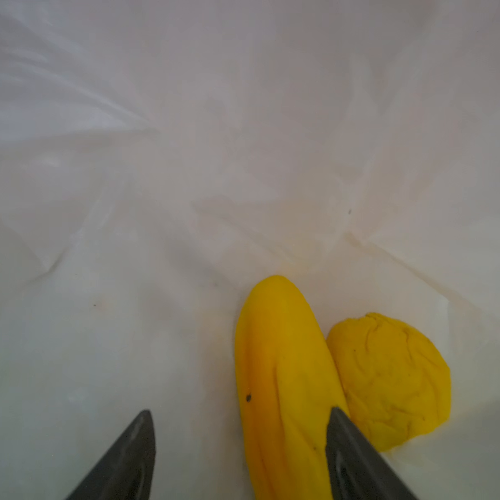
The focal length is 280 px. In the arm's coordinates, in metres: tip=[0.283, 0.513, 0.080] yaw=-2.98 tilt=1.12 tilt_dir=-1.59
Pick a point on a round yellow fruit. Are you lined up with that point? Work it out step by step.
Round yellow fruit: at (394, 376)
Spot straight below the gripper: (192, 444)
Error right in the picture ≈ 0.102 m
Error up in the picture ≈ 0.029 m
Picture right, in the arm's axes = (cos(yaw), sin(yaw)) = (cos(-2.98), sin(-2.98)) = (-0.987, -0.161)
Picture up, in the arm's axes = (-sin(yaw), cos(yaw)) = (0.161, -0.987)
Move = error right · picture right + error up · picture up = 0.102 · (-0.987, -0.161) + 0.029 · (0.161, -0.987) = (-0.096, -0.045) m
Target = tip + move = (0.283, 0.513) + (-0.096, -0.045) = (0.187, 0.468) m
Length of the move = √((-0.096)² + (-0.045)²) = 0.106 m
Lined up (within 0.02 m)? 0.106 ≥ 0.02, so no
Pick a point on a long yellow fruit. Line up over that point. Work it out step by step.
Long yellow fruit: at (281, 368)
Spot straight below the gripper: (192, 444)
Error right in the picture ≈ 0.034 m
Error up in the picture ≈ 0.029 m
Picture right, in the arm's axes = (cos(yaw), sin(yaw)) = (cos(-2.98), sin(-2.98)) = (-0.987, -0.161)
Picture up, in the arm's axes = (-sin(yaw), cos(yaw)) = (0.161, -0.987)
Move = error right · picture right + error up · picture up = 0.034 · (-0.987, -0.161) + 0.029 · (0.161, -0.987) = (-0.029, -0.034) m
Target = tip + move = (0.283, 0.513) + (-0.029, -0.034) = (0.254, 0.479) m
Length of the move = √((-0.029)² + (-0.034)²) = 0.045 m
Lined up to begin with (within 0.02 m)? 0.045 ≥ 0.02, so no
